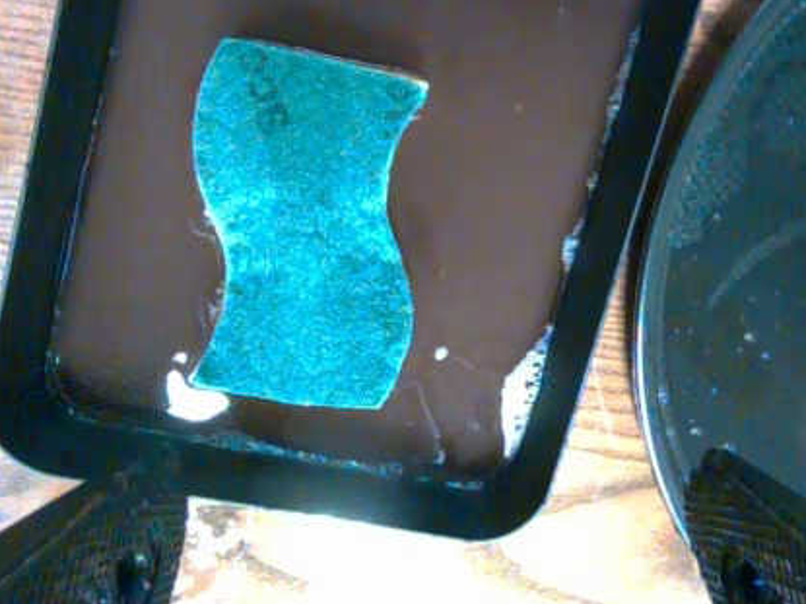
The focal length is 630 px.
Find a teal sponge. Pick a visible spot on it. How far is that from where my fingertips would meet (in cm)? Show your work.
Where the fingertips would meet: pixel (431, 481), depth ≈ 9.5 cm
Teal sponge: pixel (307, 228), depth ≈ 21.4 cm
Forward = object depth − fingertip depth = 21.4 − 9.5 = 11.9 cm
Right of the fingertips ≈ -4.3 cm
Down from the fingertips ≈ -4.4 cm
Distance = √(forward² + right² + down²) = √(11.9² + (-4.3)² + (-4.4)²) = 13.4 cm
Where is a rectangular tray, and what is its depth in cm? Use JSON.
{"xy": [45, 296], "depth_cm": 20.8}
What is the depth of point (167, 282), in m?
0.22
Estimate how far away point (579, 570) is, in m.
0.28
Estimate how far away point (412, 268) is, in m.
0.24
